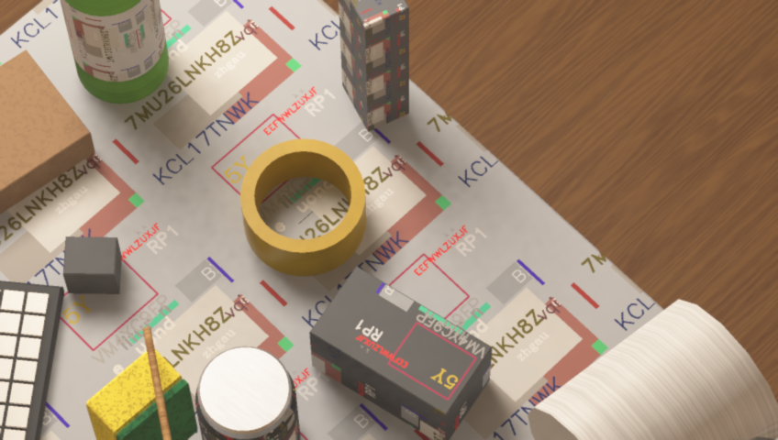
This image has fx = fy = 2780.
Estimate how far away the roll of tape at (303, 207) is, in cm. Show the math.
True span ≈ 10.7 cm
Edges: (297, 140), (310, 275)
Span in pixels = √((310 - 297)² + (275 - 140)²) = 136 px
Depth = focal length · true span / span in pixels = 2780 · 10.7 / 136 = 218.7 cm
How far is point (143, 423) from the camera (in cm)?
175.0
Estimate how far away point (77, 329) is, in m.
2.176
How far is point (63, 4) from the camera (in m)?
2.136
